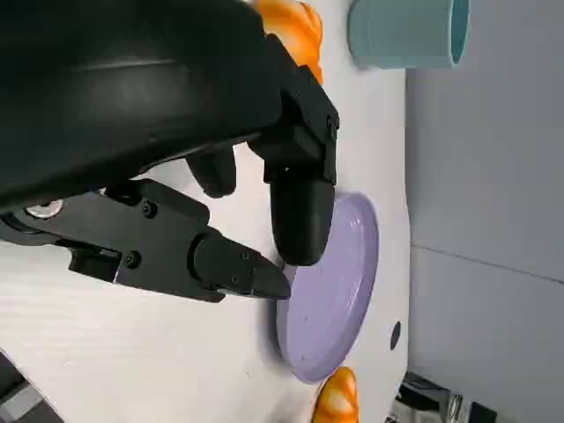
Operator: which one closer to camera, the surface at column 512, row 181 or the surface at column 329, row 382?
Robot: the surface at column 329, row 382
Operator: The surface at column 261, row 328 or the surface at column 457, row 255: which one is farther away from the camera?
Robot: the surface at column 457, row 255
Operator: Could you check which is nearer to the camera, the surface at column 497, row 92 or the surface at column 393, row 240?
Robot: the surface at column 497, row 92
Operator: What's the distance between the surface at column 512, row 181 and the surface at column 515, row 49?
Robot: 16.8 cm
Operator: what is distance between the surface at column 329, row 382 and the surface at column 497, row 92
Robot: 41.4 cm
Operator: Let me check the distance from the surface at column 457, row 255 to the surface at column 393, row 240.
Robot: 12.7 cm
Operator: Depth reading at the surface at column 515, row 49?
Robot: 40.3 cm
